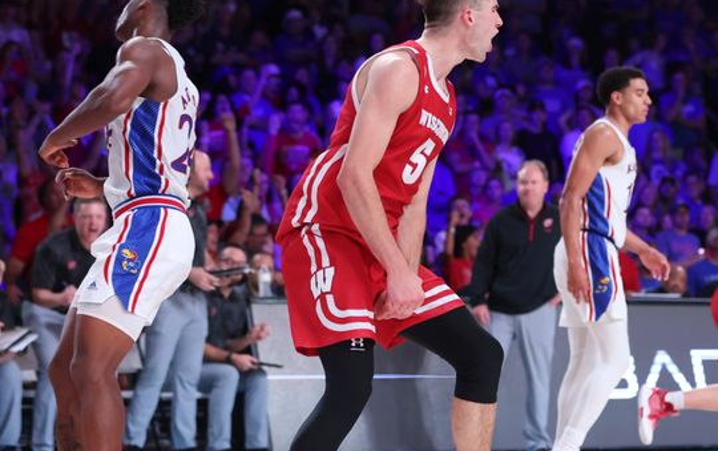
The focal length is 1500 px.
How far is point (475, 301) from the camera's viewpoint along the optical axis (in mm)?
10778

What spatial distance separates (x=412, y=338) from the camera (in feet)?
15.8

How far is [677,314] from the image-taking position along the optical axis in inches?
442

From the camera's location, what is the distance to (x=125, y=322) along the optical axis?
17.2 ft

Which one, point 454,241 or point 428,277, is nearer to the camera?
point 428,277

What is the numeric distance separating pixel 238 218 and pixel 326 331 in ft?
25.5

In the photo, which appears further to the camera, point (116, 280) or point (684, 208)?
point (684, 208)

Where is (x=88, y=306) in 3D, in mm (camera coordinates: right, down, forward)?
(-937, 282, 5232)

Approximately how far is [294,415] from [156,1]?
17.9ft

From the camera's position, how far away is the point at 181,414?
10.3 m

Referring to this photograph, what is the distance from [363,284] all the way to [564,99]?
41.7ft

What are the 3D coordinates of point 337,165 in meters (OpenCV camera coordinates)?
(-0.07, -0.19, 4.72)

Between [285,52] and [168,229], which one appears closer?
[168,229]

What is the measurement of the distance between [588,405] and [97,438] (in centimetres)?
303

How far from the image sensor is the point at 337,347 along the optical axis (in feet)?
15.0

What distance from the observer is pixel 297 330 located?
4628 millimetres

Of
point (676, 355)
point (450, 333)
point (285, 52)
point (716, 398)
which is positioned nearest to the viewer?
point (450, 333)

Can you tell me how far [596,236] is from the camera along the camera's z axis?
24.9 ft

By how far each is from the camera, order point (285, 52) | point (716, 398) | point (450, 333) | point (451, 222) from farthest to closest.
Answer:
point (285, 52) > point (451, 222) > point (716, 398) > point (450, 333)

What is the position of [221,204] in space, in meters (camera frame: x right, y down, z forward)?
(-1.18, -0.18, 12.98)

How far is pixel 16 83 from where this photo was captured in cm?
1389

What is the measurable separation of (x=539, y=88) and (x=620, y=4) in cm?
308

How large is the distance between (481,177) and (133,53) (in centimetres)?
961
